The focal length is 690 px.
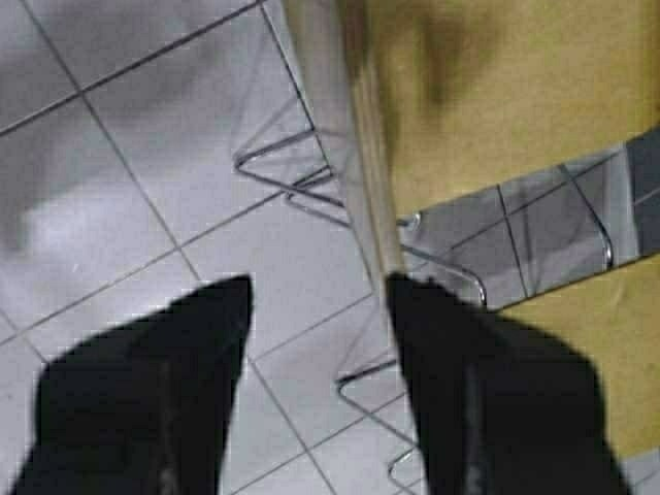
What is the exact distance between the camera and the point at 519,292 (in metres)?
1.36

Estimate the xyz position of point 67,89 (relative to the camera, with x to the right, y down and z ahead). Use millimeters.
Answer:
(-347, -236, 909)

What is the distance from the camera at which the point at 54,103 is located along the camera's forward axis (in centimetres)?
91.1

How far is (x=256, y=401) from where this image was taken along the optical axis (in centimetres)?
129.2

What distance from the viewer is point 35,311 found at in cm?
103.1

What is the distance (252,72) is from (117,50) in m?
0.19

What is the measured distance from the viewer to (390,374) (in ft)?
4.41

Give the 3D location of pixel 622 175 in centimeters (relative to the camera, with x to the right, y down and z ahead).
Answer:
(56.7, -17.6, 132.1)

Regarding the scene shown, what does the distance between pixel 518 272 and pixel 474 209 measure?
0.19 m

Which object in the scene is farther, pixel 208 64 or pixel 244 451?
pixel 244 451

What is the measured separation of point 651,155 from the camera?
1328 millimetres

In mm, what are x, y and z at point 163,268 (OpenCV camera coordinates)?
(-260, 3, 1073)

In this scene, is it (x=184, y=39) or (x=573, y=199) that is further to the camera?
(x=573, y=199)

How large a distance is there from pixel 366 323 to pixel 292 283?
18.1 centimetres

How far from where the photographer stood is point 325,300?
3.958ft

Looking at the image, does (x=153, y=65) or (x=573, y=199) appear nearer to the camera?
(x=153, y=65)

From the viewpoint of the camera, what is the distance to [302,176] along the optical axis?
1.08 m

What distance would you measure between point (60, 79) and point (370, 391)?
0.79 meters

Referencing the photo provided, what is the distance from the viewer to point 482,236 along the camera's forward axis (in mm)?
1264

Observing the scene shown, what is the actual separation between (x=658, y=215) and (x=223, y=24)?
3.183 feet

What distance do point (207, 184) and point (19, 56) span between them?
303 mm
